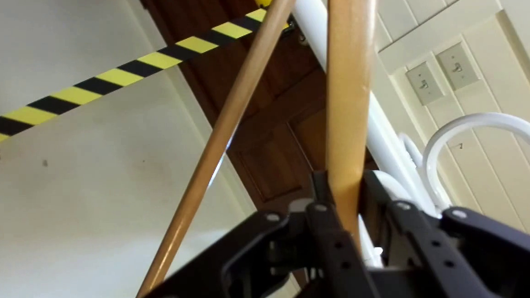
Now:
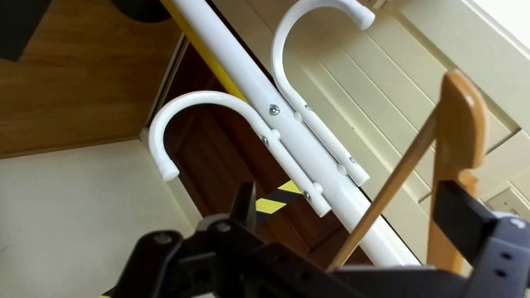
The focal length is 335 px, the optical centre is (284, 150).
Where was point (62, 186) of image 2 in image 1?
[23, 4]
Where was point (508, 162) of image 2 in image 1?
[466, 15]
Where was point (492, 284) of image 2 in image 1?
on the gripper
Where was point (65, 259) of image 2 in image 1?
[36, 78]
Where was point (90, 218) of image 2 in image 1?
[58, 42]
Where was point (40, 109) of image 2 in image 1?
out of view
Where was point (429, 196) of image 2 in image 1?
[388, 46]
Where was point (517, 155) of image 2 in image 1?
[476, 8]
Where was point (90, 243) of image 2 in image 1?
[60, 66]
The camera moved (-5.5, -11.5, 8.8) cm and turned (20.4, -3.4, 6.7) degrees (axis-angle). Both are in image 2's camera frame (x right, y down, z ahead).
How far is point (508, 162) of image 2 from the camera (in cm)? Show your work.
Match in image 1: (466, 15)
Lens distortion: small
Corrected for the turn = (466, 15) rotated by (-20.4, 3.4, -6.7) degrees = (466, 119)
Shift in y = 119 − 162 = -43 px
Pixels from centre = 119 − 150 = -31 px
Depth = (focal length × move down − pixels from centre × move ahead) ÷ shift = (335 × (-11.5) − (-31) × 8.8) ÷ (-43) = (-3852.5 − (-272.8)) ÷ (-43) = -3579.7 ÷ (-43) = 83.2 cm
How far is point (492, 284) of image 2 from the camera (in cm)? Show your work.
Match in image 1: it moves with the camera, so can't triangulate
Depth ≈ 7.9 cm
